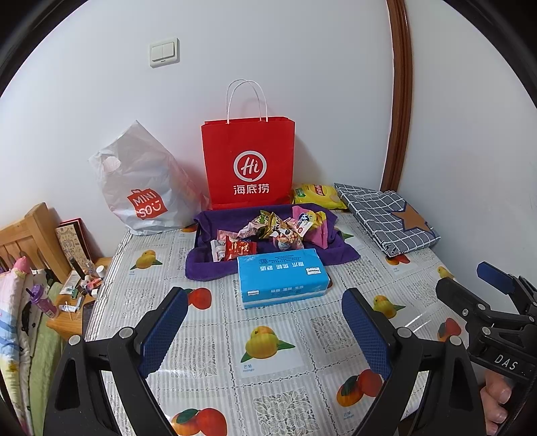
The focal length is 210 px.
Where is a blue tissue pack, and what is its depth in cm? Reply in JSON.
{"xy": [284, 276], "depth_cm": 34.5}
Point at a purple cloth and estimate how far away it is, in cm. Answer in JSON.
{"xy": [200, 267], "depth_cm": 39.4}
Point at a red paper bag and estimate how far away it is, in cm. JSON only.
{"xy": [248, 153], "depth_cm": 48.8}
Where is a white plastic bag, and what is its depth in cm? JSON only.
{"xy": [144, 185], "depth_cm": 42.0}
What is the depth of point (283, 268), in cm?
35.6
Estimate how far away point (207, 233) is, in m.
0.51
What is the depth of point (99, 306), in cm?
32.4
